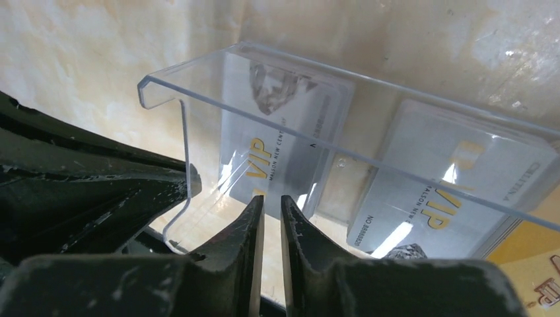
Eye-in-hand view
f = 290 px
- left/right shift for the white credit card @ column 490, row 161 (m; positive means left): -0.083
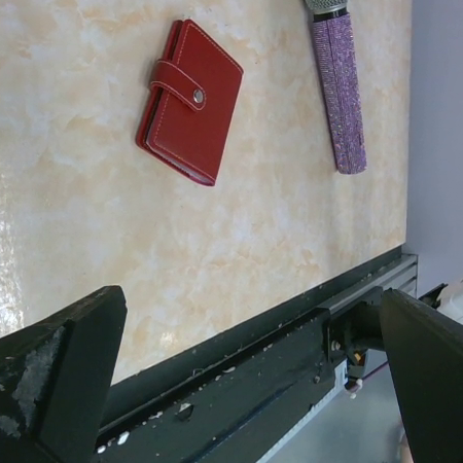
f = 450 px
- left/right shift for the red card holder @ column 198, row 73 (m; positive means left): 0.039
